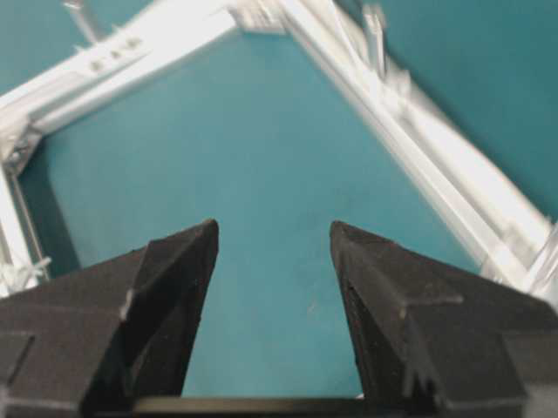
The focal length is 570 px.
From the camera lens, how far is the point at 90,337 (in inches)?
3.19

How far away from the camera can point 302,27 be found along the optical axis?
1.341 feet

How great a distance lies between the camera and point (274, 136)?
1.321ft

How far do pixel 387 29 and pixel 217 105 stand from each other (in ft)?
0.464

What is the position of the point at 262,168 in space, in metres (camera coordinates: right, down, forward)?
(-0.009, -0.034, 0.392)

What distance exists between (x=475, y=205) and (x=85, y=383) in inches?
11.17

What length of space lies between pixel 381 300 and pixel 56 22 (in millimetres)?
487

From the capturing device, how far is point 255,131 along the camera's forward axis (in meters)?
0.408

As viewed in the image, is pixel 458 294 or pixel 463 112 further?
pixel 463 112

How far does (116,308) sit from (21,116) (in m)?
0.384

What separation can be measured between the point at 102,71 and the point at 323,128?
175 mm

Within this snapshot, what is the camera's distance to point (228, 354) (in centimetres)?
33.3

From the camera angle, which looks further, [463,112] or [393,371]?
[463,112]

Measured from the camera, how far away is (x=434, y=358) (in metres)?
0.078

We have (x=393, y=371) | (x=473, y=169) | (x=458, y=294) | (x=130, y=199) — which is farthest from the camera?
(x=130, y=199)

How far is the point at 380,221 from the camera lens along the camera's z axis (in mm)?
356

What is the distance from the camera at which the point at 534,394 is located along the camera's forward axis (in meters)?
0.077

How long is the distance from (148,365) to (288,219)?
0.837 feet

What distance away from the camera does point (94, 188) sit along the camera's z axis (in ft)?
1.336

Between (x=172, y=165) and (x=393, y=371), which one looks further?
(x=172, y=165)

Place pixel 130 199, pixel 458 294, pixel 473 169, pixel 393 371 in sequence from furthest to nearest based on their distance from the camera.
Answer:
pixel 130 199 → pixel 473 169 → pixel 393 371 → pixel 458 294

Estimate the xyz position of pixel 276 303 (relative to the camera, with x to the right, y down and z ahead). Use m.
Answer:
(0.001, 0.052, 0.343)

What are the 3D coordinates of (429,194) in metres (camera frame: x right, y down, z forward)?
(0.095, -0.014, 0.351)
